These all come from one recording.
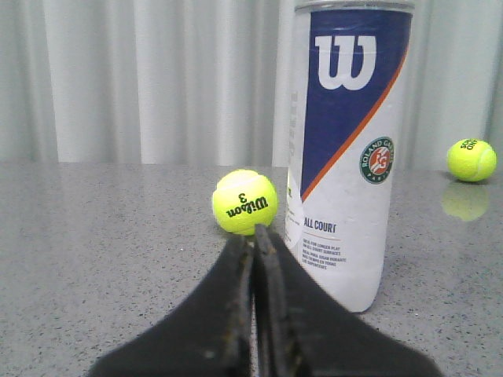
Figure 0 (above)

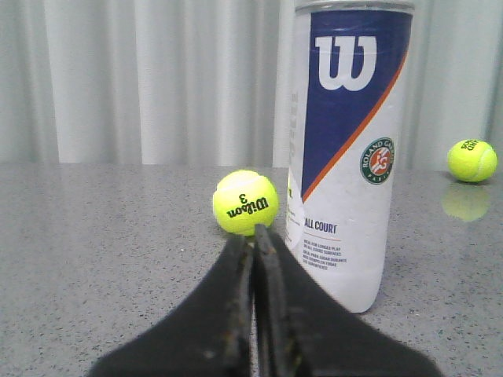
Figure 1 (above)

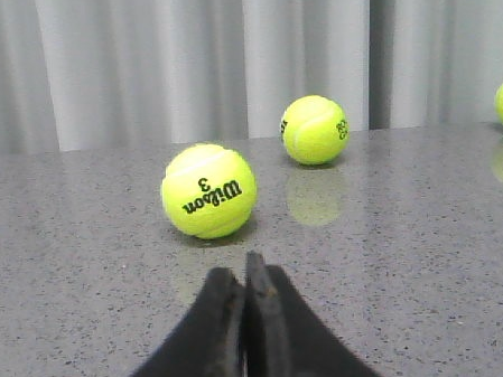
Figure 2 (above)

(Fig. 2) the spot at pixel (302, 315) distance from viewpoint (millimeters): 95
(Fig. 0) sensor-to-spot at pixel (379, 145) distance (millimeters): 241
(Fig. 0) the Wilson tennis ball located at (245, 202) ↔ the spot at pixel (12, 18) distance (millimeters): 556
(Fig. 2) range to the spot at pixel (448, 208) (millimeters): 428
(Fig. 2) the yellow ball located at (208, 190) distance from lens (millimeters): 368
